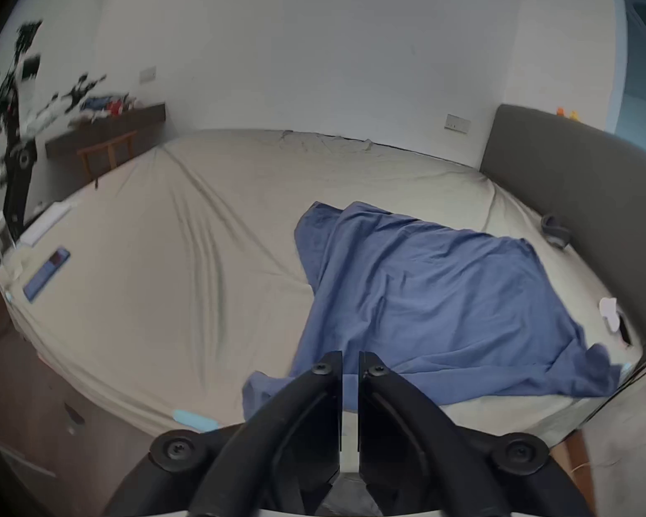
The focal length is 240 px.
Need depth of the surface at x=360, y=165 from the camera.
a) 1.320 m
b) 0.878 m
b

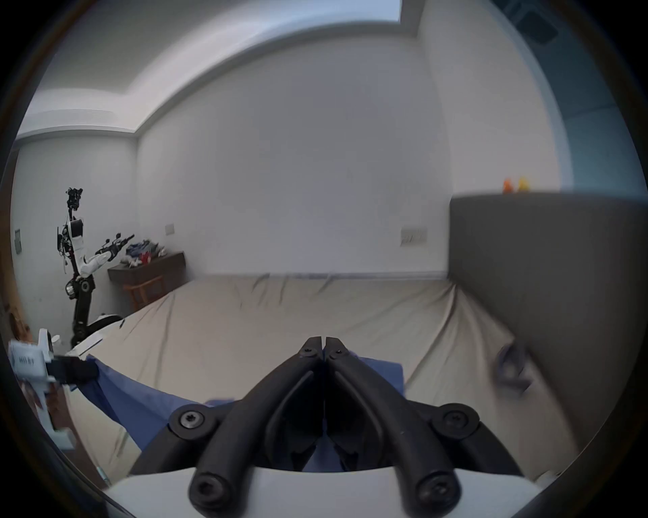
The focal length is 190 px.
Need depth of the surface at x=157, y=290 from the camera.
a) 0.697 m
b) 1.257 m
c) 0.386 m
b

